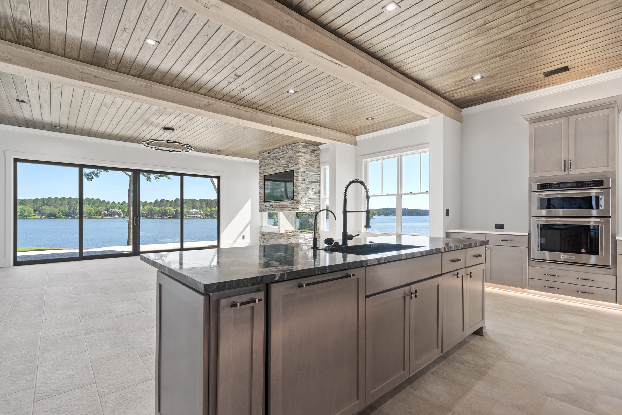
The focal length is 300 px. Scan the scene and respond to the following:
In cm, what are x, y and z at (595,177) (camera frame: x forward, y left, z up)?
(363, -343, 36)

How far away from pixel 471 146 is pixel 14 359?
6.05 m

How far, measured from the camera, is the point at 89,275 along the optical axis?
522 centimetres

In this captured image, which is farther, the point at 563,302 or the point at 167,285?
the point at 563,302

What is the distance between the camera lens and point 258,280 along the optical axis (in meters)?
1.17

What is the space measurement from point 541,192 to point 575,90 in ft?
4.72

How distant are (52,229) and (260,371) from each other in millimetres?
7541

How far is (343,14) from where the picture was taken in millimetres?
2596

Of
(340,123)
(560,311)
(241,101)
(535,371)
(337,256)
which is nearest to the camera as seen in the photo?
(337,256)

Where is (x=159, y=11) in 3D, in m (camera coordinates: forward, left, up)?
(2.52, 1.27, 1.64)

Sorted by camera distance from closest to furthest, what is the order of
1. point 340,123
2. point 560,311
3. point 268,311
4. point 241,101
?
point 268,311 → point 560,311 → point 241,101 → point 340,123

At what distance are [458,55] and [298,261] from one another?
3097mm

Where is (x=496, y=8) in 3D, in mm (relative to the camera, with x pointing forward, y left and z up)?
(2529, -1556, 1674)

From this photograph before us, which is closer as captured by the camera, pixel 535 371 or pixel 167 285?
pixel 167 285

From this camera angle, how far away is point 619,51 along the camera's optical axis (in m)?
3.26

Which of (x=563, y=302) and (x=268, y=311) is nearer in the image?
(x=268, y=311)

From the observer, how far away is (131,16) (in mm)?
2604

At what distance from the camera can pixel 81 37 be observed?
9.51ft

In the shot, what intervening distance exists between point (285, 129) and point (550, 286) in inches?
181

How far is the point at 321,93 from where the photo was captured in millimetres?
4320

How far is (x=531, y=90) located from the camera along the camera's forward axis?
169 inches

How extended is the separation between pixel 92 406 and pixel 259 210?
690 centimetres

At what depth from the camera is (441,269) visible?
2.19m
